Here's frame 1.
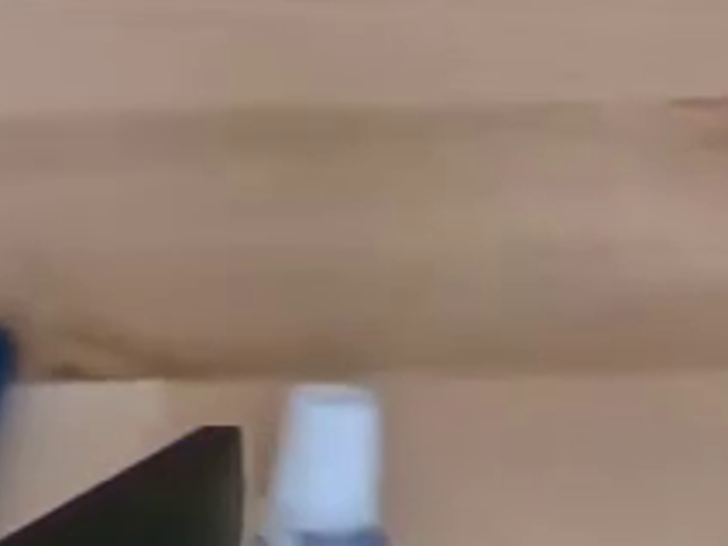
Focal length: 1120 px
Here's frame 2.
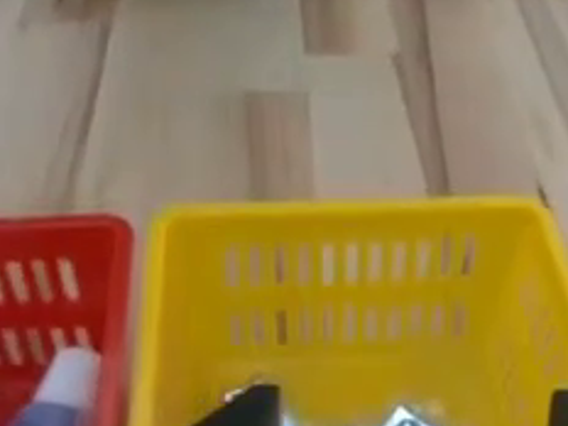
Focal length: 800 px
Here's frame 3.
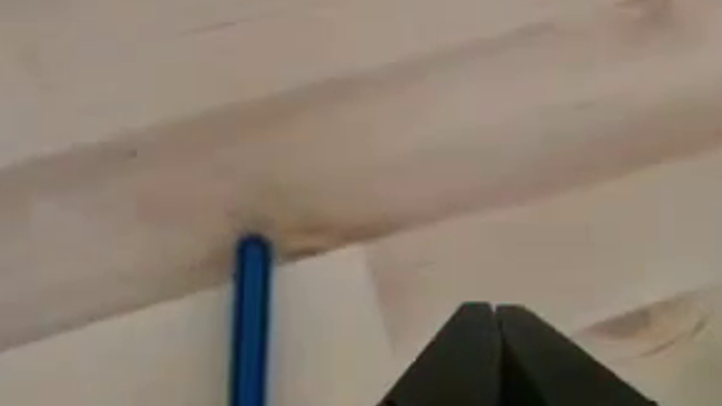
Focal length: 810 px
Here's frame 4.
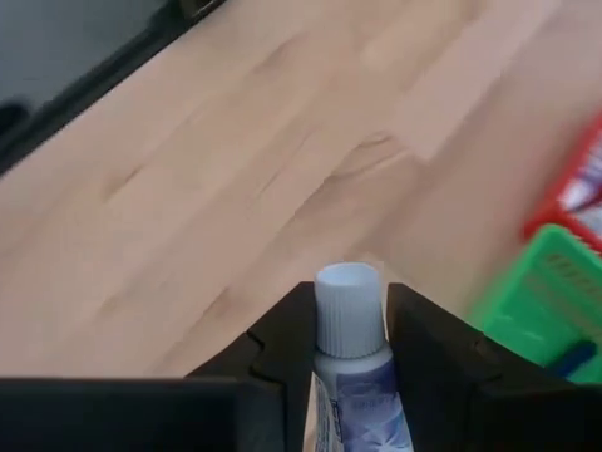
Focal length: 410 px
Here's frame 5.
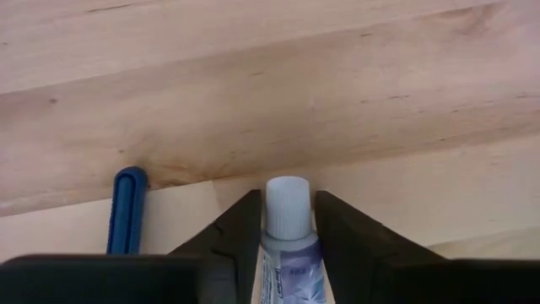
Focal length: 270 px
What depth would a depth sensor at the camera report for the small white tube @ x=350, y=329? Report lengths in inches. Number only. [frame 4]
3.6
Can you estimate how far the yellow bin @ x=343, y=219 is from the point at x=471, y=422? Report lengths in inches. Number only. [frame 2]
2.9
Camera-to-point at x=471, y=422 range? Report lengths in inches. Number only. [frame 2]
9.2
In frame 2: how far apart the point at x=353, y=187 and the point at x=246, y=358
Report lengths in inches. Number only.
3.8
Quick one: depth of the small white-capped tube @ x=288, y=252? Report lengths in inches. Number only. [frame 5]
3.7
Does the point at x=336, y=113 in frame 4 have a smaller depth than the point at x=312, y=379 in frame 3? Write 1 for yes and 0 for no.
0
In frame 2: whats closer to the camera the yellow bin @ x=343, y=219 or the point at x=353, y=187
yellow bin @ x=343, y=219
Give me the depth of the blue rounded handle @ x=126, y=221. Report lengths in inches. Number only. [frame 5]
3.9
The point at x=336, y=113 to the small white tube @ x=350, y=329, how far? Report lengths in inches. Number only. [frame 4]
8.7
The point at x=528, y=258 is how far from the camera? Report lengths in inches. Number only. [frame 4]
8.3
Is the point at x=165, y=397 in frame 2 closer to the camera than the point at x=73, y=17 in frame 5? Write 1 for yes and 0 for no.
0
